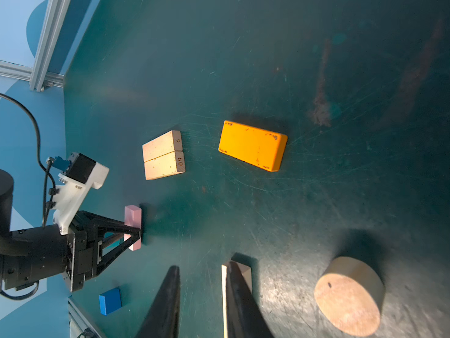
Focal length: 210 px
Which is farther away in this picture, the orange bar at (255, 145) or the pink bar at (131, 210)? The pink bar.
